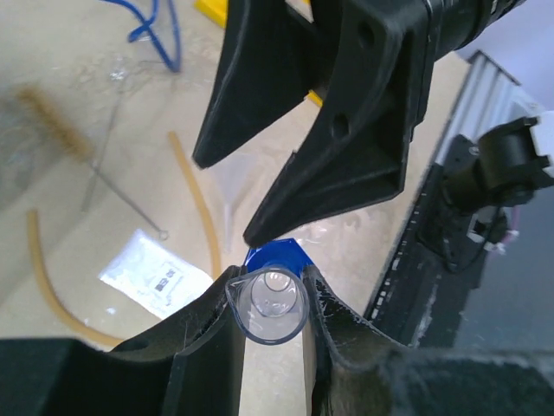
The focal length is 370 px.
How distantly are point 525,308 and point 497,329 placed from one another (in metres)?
0.066

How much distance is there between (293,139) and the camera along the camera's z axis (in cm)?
47.1

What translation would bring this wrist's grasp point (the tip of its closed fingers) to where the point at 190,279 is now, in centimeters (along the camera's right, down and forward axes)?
(-8.6, 4.6, 23.0)

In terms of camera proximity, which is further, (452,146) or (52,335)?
(452,146)

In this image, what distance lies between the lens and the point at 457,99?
0.593 meters

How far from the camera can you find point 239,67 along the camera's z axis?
0.585 feet

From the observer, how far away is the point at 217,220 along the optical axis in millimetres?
407

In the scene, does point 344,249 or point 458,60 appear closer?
point 344,249

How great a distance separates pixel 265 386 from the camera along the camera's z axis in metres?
0.369

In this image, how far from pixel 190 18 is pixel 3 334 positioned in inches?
15.71

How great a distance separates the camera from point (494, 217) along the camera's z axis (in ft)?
1.670

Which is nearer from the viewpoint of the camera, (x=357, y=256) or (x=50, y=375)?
(x=50, y=375)

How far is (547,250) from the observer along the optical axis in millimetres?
543

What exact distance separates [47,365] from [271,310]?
0.246ft

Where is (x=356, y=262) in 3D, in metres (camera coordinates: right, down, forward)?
(0.096, 0.065, 0.445)

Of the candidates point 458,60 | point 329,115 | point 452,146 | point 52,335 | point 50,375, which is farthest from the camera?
point 458,60

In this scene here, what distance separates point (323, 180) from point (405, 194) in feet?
1.209

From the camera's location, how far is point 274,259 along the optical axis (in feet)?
0.841

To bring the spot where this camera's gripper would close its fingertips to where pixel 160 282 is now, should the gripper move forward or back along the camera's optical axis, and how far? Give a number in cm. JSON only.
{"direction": "forward", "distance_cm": 21.9}

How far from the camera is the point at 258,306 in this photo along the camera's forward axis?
10.5 cm

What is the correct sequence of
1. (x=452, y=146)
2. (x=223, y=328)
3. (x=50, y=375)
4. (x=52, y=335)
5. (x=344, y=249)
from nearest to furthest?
1. (x=50, y=375)
2. (x=223, y=328)
3. (x=52, y=335)
4. (x=344, y=249)
5. (x=452, y=146)

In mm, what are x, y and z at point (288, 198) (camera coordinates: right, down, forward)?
(5, -4, 160)

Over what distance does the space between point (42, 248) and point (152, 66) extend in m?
0.233

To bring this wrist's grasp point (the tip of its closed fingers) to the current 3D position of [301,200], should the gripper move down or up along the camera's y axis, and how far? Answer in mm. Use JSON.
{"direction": "up", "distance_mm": 30}

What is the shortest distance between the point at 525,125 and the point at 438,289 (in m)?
0.215

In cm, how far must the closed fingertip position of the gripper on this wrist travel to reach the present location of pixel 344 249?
31.0

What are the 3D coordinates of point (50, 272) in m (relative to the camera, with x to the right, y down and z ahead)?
(-0.205, 0.059, 0.344)
